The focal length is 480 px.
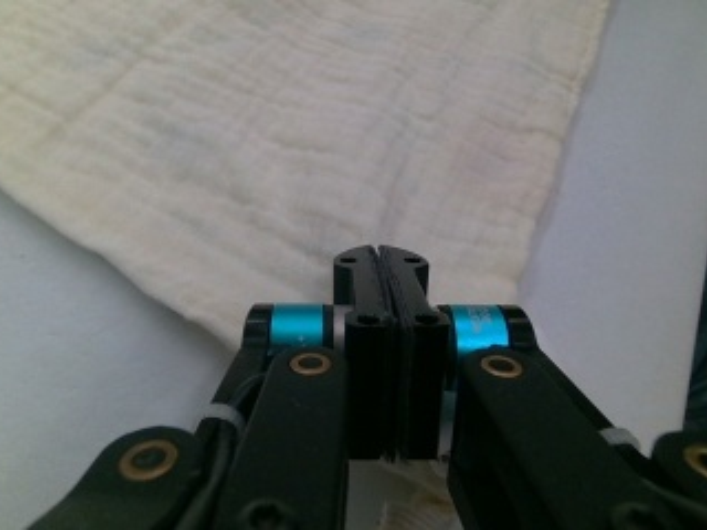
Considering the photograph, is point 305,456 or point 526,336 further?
point 526,336

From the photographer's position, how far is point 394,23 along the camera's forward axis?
183 millimetres

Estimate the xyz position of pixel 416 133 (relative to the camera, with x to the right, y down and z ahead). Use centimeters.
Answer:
(2.0, -4.2, 15.6)

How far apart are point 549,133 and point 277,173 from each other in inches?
3.67

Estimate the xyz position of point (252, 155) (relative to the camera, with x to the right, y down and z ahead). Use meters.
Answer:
(-0.030, -0.033, 0.142)

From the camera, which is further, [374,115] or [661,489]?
[374,115]

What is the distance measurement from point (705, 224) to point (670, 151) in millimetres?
30

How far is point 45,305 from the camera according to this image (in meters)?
0.111

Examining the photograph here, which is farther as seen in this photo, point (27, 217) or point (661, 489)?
point (27, 217)

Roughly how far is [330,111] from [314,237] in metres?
0.049

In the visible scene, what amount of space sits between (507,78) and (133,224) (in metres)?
0.137

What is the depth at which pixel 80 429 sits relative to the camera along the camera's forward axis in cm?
9.9

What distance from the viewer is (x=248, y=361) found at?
8.0 centimetres

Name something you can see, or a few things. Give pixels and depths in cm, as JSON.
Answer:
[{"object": "crinkled weave", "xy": [248, 133], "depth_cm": 14.6}]

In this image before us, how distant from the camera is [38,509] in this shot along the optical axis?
0.297ft

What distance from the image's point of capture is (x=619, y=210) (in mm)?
152

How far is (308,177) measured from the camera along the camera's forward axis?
0.141 meters

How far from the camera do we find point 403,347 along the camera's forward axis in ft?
0.262
